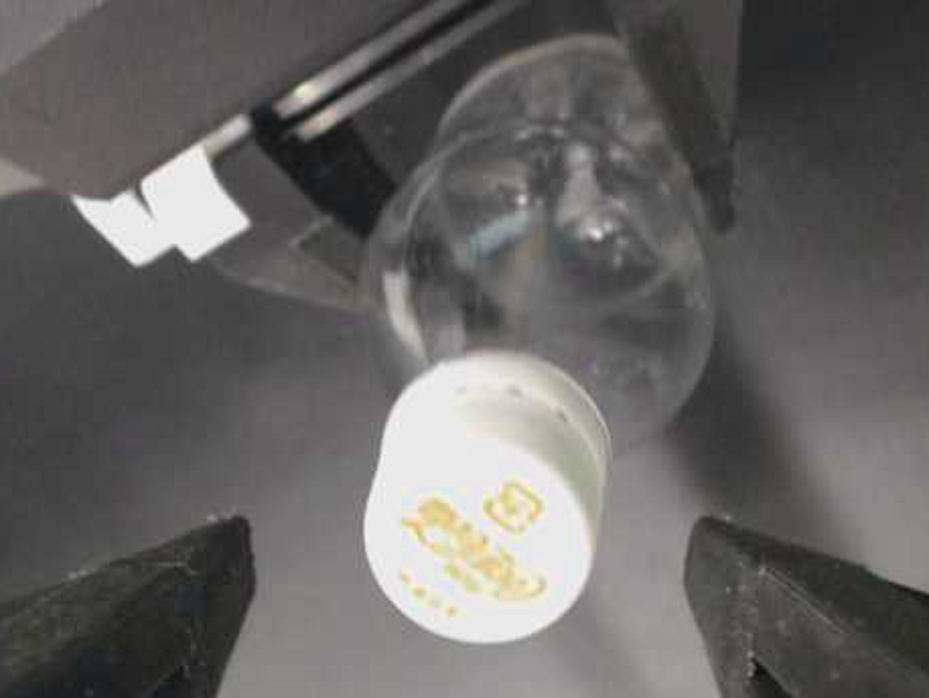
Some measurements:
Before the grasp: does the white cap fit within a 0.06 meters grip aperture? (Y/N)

Y

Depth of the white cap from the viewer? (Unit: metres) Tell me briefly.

Measured from the camera, the white cap is 0.174 meters away.

